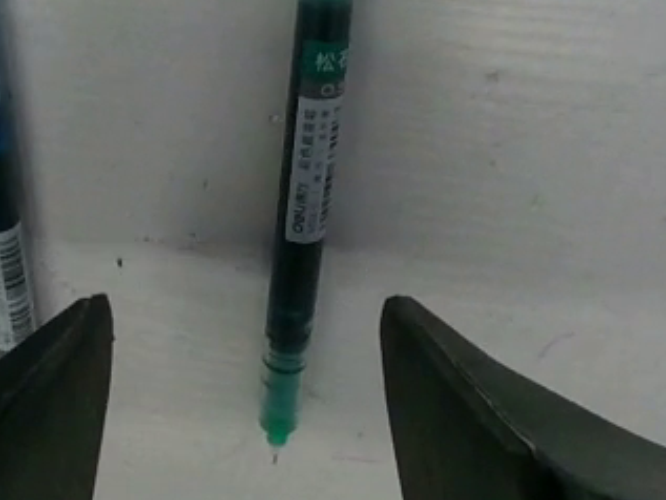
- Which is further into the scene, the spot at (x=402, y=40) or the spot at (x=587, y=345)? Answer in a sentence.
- The farther one is the spot at (x=587, y=345).
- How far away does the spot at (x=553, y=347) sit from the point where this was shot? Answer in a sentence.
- The depth is 18.5 cm.
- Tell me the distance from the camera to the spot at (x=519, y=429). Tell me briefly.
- Close to 8.9 cm.
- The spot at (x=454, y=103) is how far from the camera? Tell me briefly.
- About 15.0 cm.
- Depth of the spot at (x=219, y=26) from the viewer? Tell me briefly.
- 14.0 cm from the camera.
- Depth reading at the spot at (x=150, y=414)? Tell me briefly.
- Somewhere near 19.4 cm.
